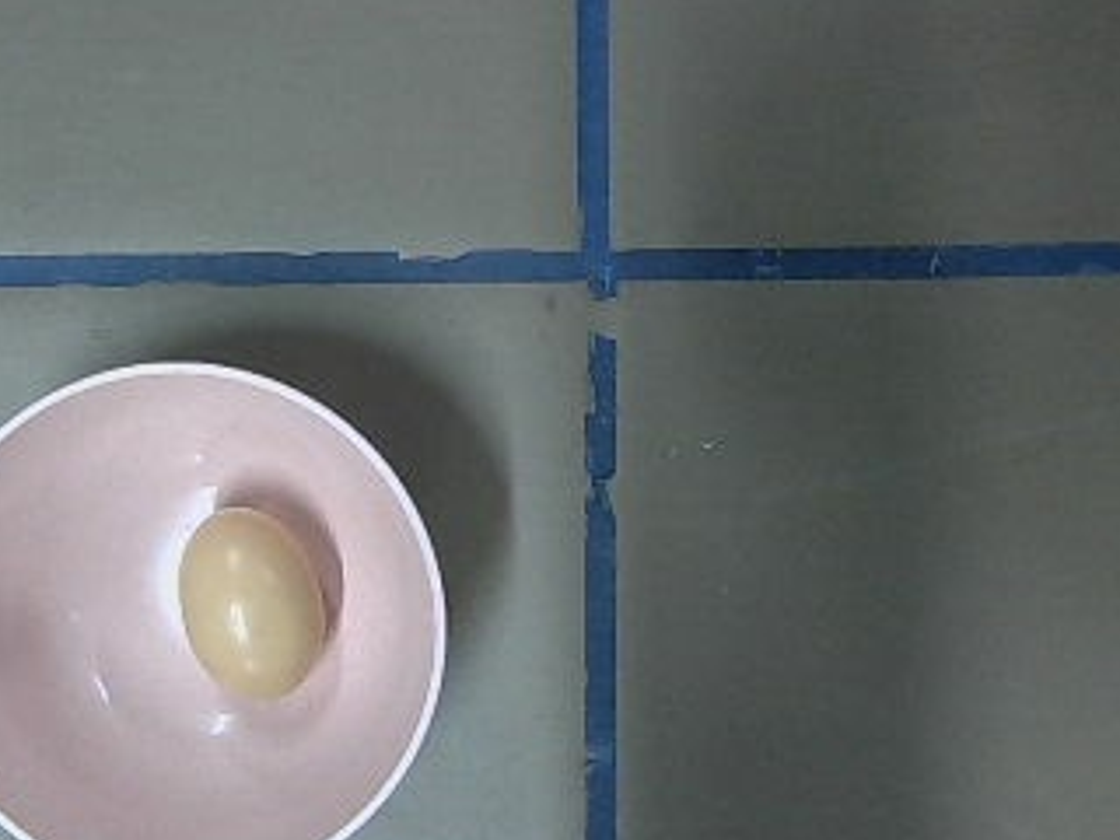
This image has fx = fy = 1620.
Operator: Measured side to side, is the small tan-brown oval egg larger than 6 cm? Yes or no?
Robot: no
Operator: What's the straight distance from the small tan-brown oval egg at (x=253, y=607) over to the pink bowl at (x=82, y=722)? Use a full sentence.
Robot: A straight line from the small tan-brown oval egg at (x=253, y=607) to the pink bowl at (x=82, y=722) would be 6.6 cm long.
